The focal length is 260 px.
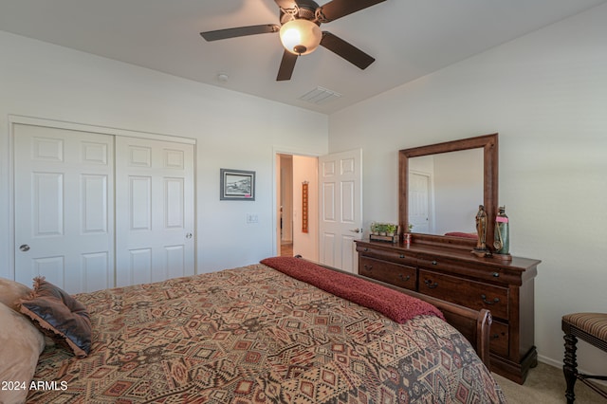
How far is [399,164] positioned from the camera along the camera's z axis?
10.9ft

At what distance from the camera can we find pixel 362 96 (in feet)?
12.1

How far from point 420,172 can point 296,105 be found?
6.89 feet

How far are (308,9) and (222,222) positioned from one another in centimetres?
259

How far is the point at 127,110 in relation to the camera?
2.84m

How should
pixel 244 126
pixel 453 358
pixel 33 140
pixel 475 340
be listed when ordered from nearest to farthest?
pixel 453 358 → pixel 475 340 → pixel 33 140 → pixel 244 126

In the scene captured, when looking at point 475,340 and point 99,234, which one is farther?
point 99,234

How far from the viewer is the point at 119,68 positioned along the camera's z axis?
2785mm

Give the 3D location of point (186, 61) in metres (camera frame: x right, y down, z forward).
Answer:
(-1.24, -1.49, 2.78)

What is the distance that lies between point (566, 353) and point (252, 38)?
11.3 feet

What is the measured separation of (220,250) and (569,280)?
3481mm

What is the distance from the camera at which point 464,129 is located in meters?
2.76

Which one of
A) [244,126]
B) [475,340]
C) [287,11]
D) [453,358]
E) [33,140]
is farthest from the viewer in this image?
[244,126]

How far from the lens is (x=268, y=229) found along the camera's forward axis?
3848mm

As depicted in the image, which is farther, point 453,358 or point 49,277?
point 49,277

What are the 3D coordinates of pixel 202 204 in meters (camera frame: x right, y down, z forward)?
(-1.27, 0.03, 3.30)

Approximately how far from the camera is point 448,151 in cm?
283

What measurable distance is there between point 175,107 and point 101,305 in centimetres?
240

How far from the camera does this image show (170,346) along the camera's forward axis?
3.52 feet

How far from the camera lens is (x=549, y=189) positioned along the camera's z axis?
7.22ft

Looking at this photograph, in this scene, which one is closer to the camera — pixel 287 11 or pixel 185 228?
pixel 287 11

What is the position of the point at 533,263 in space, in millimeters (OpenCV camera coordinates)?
(1849, 492, 2104)

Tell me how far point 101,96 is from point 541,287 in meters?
4.53
